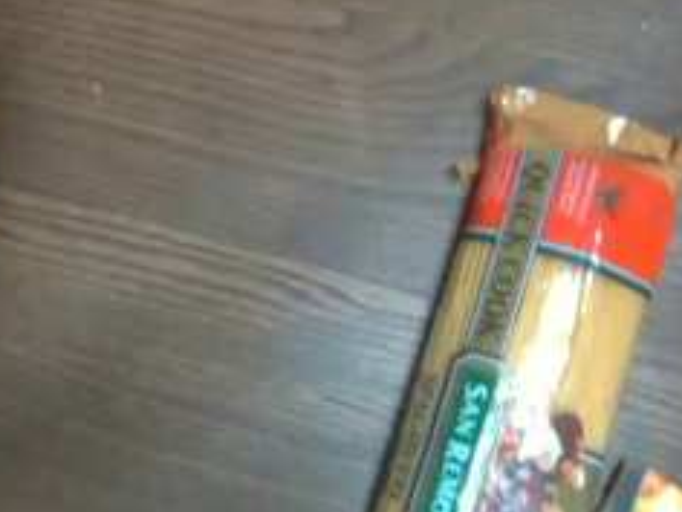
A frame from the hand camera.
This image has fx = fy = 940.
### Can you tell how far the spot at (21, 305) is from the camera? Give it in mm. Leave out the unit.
412

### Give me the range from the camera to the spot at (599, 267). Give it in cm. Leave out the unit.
39.2

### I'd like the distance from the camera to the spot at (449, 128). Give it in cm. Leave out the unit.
43.6

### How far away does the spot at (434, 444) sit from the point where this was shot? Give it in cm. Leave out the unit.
38.4

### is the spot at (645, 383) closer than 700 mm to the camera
yes

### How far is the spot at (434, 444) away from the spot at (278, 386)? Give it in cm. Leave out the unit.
7.4

